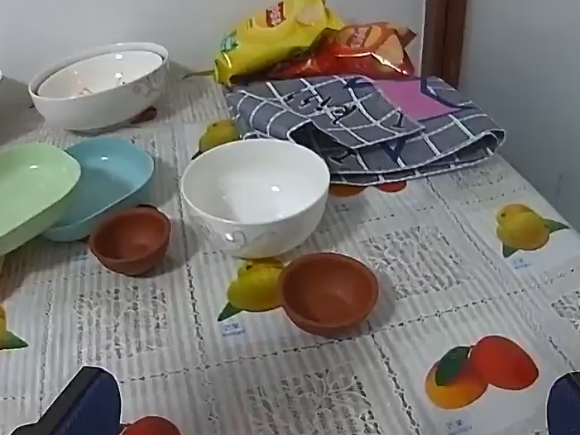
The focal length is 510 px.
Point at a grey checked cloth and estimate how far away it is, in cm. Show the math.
Position in the image: (376, 129)
Opposite edges: (239, 130), (502, 130)
Size in the image = 502 − 239 = 263 px
Physical size ≈ 28.1 cm
Depth = focal length × physical size ÷ size in the image = 510 × 28.1 ÷ 263 = 54.5 cm
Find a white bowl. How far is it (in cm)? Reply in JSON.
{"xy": [257, 193], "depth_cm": 45.4}
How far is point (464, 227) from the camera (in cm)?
46.2
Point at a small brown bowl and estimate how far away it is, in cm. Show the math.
Position in the image: (331, 293)
Opposite edges: (280, 294), (377, 294)
Size in the image = 377 − 280 = 97 px
Physical size ≈ 7.0 cm
Depth = focal length × physical size ÷ size in the image = 510 × 7.0 ÷ 97 = 36.8 cm
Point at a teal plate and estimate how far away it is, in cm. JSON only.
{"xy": [115, 167], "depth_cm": 51.2}
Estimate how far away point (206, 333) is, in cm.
35.8
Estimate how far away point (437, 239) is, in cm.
44.8
